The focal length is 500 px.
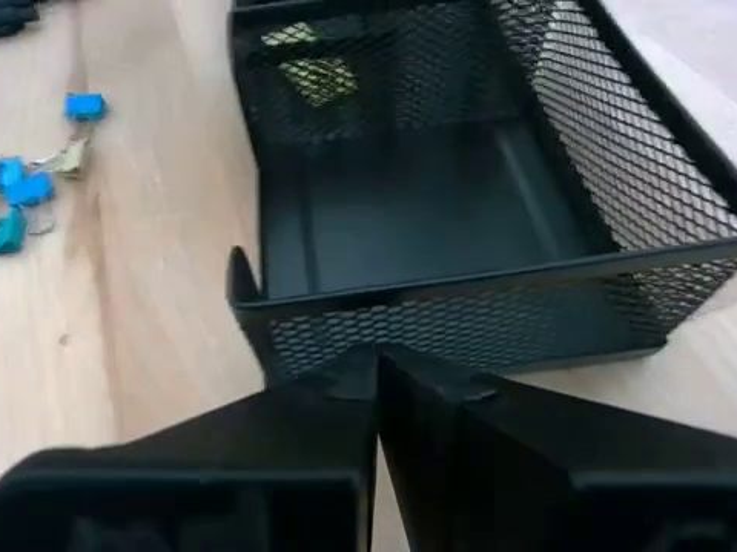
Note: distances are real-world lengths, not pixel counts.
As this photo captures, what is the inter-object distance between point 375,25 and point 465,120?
0.054 meters

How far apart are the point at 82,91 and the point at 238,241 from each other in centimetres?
12.0

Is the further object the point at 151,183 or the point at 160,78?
the point at 160,78

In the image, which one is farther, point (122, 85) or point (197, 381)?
point (122, 85)

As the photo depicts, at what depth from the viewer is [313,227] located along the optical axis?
16.8cm

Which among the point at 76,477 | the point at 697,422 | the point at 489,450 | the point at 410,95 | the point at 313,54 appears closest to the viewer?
the point at 76,477

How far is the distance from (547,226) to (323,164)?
81 millimetres

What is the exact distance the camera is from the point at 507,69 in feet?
0.603

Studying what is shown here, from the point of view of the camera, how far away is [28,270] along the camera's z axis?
0.521 feet

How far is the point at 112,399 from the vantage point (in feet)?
0.442

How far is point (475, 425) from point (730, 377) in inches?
4.54

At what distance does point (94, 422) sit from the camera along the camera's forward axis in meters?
0.131

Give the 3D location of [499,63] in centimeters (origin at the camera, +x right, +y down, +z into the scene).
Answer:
(4.6, -7.6, 18.1)

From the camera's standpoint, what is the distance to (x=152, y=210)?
0.568ft

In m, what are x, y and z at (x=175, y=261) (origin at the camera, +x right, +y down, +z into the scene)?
(-0.065, -0.005, 0.161)

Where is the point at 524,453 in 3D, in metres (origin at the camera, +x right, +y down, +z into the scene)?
(0.015, 0.017, 0.050)

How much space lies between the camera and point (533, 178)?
7.07 inches

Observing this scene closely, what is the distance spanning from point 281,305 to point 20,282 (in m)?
0.115

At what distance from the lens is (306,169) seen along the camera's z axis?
18.3 centimetres

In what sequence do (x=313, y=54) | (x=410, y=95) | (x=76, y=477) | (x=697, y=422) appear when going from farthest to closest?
(x=410, y=95) → (x=313, y=54) → (x=697, y=422) → (x=76, y=477)

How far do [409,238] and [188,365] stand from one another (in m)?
0.080

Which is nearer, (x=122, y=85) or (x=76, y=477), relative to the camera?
(x=76, y=477)

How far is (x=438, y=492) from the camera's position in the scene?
71mm
